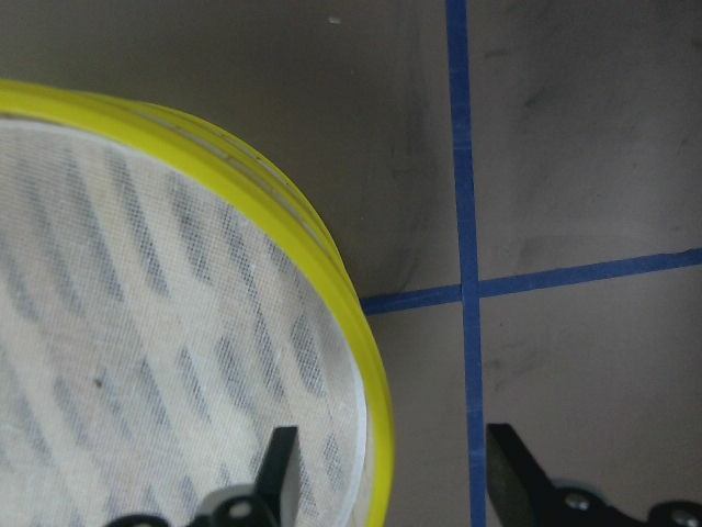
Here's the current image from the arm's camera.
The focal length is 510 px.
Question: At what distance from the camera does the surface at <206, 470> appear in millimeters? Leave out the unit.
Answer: 187

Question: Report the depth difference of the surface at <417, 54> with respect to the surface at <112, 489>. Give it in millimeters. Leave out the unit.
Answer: 57

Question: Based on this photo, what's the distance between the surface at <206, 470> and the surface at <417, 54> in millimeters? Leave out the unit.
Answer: 202

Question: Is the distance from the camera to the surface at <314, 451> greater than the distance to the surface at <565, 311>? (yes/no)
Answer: no

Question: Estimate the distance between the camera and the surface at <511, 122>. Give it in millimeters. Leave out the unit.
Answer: 256

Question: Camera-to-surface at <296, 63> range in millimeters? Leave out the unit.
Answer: 235

